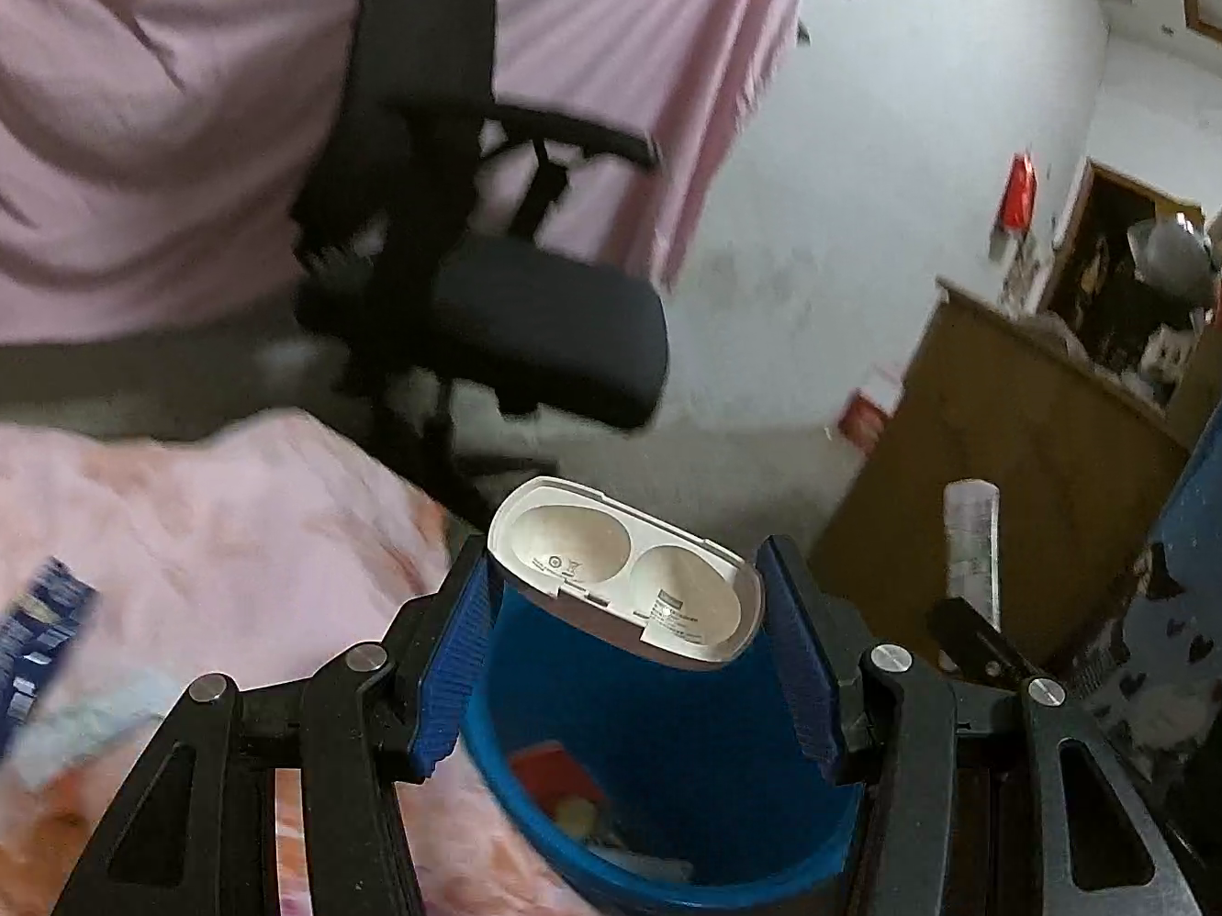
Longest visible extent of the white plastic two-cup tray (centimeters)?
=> 5.9
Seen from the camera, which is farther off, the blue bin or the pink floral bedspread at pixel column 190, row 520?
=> blue bin
